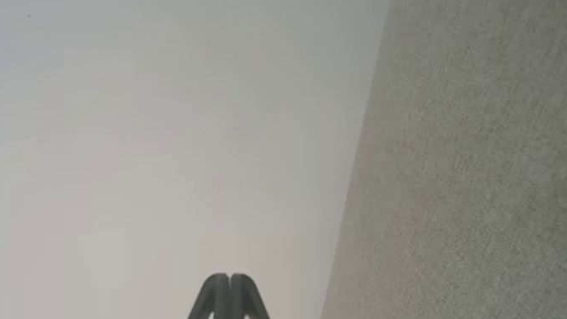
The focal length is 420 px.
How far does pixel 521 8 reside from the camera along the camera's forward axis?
19.5 centimetres

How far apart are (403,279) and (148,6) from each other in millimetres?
403

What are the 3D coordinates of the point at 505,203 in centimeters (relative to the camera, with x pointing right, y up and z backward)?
(9.8, -2.0, -19.7)

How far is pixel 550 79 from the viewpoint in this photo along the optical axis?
0.176 metres

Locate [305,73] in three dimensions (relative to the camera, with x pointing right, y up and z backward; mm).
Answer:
(25, 106, -543)

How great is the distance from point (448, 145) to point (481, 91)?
0.118 feet

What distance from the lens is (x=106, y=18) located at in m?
0.477

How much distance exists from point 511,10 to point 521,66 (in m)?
0.027

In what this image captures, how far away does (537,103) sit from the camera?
0.181 metres

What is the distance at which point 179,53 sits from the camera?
0.508m

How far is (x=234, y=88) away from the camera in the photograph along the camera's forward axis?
1.754 feet

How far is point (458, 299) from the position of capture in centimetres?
22.5

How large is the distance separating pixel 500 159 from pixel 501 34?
0.185 feet

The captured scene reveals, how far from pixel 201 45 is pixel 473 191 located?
1.250 feet

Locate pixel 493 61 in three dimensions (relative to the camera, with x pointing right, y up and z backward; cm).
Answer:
(9.6, 4.5, -21.2)

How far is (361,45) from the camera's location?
0.539 meters

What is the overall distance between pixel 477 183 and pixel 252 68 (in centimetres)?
36.2

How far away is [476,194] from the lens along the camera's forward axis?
0.713ft

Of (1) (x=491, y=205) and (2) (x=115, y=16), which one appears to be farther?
(2) (x=115, y=16)

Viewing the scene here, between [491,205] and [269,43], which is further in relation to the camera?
[269,43]
